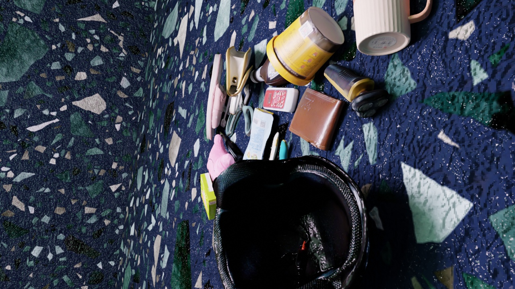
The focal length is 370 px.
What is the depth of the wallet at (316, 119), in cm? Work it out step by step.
Edges: (325, 94), (307, 141)
Real span across the view ~ 10.0 cm
Apparent span = sqrt((325 - 307)**2 + (141 - 94)**2) = 50 px
Distance = focal length * real span / apparent span = 370 * 10.0 / 50 = 74.0 cm
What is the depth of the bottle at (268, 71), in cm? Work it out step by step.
Edges: (266, 59), (287, 83)
Real span across the view ~ 7.9 cm
Apparent span = sqrt((287 - 266)**2 + (83 - 59)**2) = 32 px
Distance = focal length * real span / apparent span = 370 * 7.9 / 32 = 91.3 cm
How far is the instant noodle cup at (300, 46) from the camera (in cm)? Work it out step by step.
Edges: (277, 72), (336, 21)
Real span across the view ~ 15.3 cm
Apparent span = sqrt((336 - 277)**2 + (72 - 21)**2) = 78 px
Distance = focal length * real span / apparent span = 370 * 15.3 / 78 = 72.6 cm
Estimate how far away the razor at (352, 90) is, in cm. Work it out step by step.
Edges: (330, 64), (373, 115)
Real span across the view ~ 11.6 cm
Apparent span = sqrt((373 - 330)**2 + (115 - 64)**2) = 67 px
Distance = focal length * real span / apparent span = 370 * 11.6 / 67 = 64.1 cm
